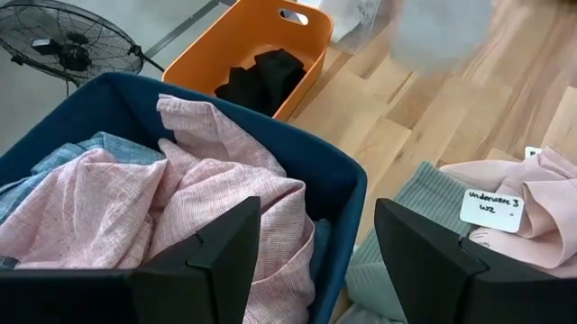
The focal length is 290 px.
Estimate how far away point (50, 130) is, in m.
0.260
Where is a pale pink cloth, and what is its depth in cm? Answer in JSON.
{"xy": [78, 226], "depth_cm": 19.0}
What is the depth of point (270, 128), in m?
0.242
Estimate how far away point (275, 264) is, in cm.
18.0
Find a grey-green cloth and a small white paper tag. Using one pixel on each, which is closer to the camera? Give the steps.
Grey-green cloth: at (431, 193), depth ≈ 32.4 cm
Small white paper tag: at (491, 210), depth ≈ 28.9 cm
Comparison: 28.9 < 32.4
Answer: small white paper tag
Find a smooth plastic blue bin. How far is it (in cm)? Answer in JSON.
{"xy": [111, 106], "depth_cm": 29.2}
